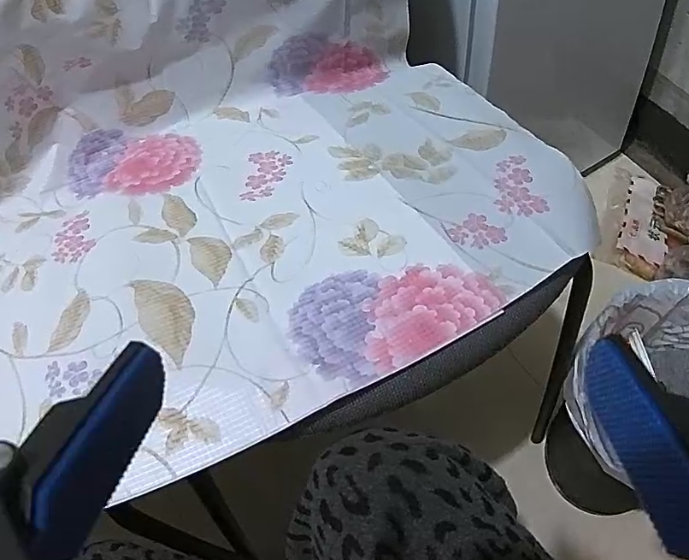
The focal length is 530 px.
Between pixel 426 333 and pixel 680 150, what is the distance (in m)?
1.058

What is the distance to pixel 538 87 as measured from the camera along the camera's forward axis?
2.602 ft

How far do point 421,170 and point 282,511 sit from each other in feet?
1.807

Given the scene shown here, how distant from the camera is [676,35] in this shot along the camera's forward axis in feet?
2.957

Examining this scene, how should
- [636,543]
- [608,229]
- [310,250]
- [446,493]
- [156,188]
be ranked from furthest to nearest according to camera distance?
[608,229] → [636,543] → [156,188] → [310,250] → [446,493]

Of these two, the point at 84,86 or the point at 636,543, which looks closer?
the point at 84,86

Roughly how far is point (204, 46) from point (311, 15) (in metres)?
0.126

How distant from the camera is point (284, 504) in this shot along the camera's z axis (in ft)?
2.449

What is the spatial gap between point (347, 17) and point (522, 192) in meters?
0.303

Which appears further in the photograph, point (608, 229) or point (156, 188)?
point (608, 229)

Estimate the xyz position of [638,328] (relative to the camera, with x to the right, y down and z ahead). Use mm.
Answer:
(396, 78, 638)

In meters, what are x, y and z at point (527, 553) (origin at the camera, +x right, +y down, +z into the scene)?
(0.119, 0.190, 0.308)

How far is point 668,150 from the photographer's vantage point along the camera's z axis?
107.9 centimetres

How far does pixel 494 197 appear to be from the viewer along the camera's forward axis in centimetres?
43.7

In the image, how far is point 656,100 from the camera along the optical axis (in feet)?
3.427

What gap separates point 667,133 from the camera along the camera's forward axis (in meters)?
1.059

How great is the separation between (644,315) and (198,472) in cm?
58.0

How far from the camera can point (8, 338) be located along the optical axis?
14.69 inches

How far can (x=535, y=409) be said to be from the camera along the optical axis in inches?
31.87

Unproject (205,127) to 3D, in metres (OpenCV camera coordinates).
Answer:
(-0.154, -0.162, 0.545)

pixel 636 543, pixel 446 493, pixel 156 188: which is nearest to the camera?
pixel 446 493

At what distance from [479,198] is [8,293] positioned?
0.427 metres
